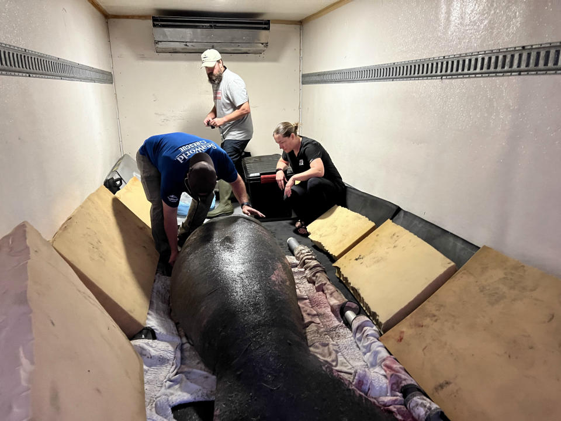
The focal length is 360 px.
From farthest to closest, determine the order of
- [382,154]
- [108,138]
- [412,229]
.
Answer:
[108,138] → [382,154] → [412,229]

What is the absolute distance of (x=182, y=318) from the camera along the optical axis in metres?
1.74

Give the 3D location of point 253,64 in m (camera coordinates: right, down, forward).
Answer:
(-0.38, -2.04, 5.02)

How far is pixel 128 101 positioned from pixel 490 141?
433 centimetres

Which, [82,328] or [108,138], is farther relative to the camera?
[108,138]

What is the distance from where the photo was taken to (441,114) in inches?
90.4

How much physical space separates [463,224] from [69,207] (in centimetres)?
245

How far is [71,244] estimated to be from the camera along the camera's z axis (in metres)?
1.90

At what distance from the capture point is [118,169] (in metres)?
3.87

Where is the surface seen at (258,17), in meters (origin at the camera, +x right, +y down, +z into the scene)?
(-0.29, -2.48, 4.62)

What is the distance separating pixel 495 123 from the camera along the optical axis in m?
1.91

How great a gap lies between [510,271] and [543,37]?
1080 millimetres

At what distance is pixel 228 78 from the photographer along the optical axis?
4.00 metres

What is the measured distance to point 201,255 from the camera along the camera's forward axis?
1.79 metres

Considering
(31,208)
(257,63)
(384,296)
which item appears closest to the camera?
(31,208)

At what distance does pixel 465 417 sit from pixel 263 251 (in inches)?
42.5

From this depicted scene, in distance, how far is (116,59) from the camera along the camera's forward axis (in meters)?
4.59

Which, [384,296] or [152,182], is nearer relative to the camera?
[384,296]

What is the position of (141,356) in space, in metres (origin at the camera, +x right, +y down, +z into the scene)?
(-0.64, 0.68, 1.67)

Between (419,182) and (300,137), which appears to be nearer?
(419,182)

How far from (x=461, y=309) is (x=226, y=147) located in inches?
120

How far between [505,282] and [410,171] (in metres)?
1.13

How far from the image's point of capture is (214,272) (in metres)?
1.63
